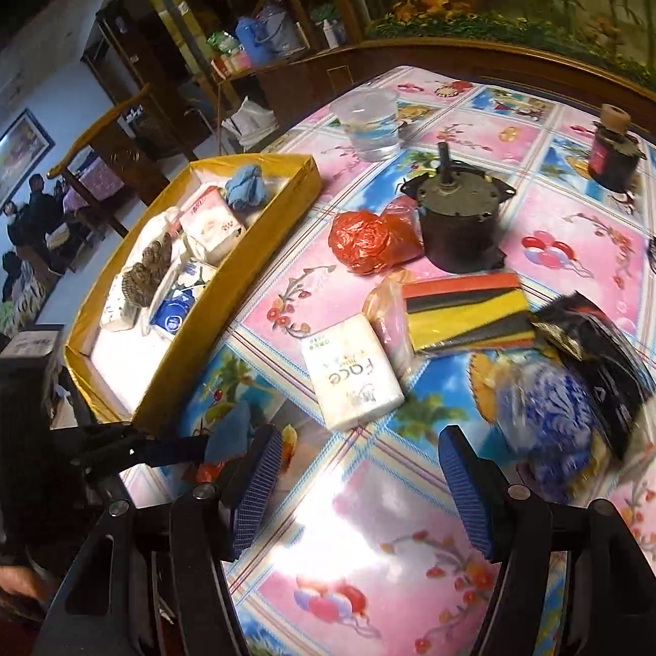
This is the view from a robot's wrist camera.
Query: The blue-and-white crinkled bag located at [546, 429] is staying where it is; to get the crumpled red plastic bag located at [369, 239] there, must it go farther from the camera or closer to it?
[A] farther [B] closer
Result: B
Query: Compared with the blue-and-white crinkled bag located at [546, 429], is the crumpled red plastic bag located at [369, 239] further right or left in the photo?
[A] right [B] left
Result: B
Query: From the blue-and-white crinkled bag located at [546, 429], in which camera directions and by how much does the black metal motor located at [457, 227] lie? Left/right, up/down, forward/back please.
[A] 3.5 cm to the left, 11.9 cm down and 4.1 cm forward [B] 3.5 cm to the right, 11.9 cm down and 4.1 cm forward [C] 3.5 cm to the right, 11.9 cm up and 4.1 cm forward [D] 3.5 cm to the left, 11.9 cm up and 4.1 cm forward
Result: D
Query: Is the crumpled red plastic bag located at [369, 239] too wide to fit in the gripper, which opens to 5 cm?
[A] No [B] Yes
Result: B
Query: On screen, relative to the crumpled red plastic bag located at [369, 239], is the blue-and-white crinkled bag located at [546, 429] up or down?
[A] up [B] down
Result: B
